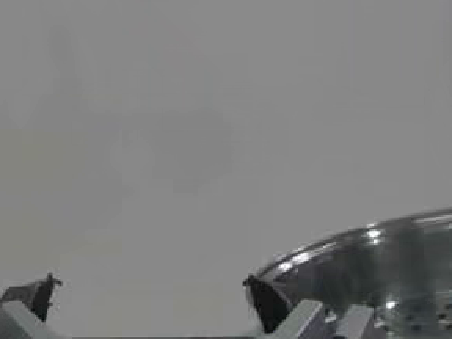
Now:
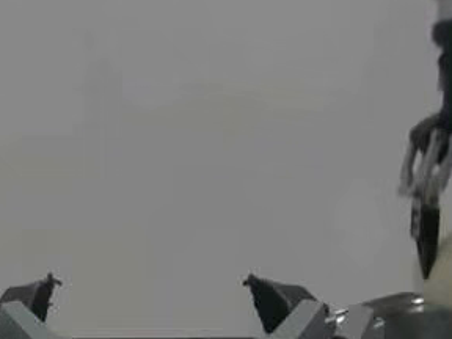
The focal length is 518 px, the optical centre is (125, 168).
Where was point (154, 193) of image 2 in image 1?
[108, 148]
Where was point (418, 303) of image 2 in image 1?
[374, 236]
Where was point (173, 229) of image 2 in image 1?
[129, 184]
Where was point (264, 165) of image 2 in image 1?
[217, 114]
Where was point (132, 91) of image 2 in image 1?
[79, 43]
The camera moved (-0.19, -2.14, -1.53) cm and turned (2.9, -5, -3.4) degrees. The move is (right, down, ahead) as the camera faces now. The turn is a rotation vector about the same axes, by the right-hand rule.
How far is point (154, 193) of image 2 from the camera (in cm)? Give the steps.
Match in image 1: (108, 148)
Lens distortion: small
With the camera's turn undone = (108, 148) rotated by (-2.9, 5, 3.4) degrees = (154, 175)
Shift in y = 175 - 193 = -18 px
Pixels from centre = 175 - 168 = 7 px
Depth = (focal length * move down - pixels from centre * move ahead) / shift = (518 * (-2.14) - 7 * (-1.53)) / (-18) = (-1108.52 - (-10.71)) / (-18) = -1097.81 / (-18) = 61.0 cm
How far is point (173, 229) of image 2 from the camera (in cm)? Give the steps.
Match in image 1: (129, 184)
Lens distortion: small
With the camera's turn undone = (129, 184) rotated by (-2.9, 5, 3.4) degrees = (173, 212)
Shift in y = 212 - 229 = -17 px
Pixels from centre = 212 - 168 = 44 px
Depth = (focal length * move down - pixels from centre * move ahead) / shift = (518 * (-2.14) - 44 * (-1.53)) / (-17) = (-1108.52 - (-67.32)) / (-17) = -1041.2 / (-17) = 61.2 cm
